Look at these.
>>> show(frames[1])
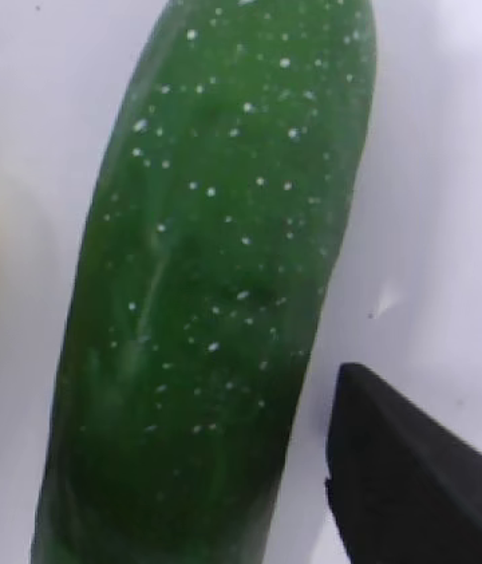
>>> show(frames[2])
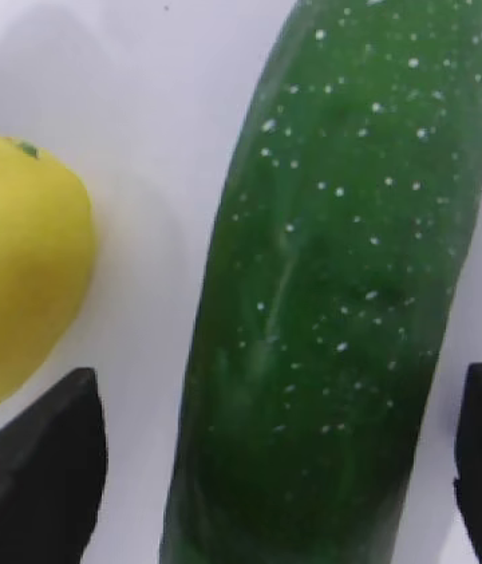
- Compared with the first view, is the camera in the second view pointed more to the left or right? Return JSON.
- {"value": "left"}
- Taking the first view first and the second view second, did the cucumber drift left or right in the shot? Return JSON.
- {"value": "right"}
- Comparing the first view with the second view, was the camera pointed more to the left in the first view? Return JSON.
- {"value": "no"}
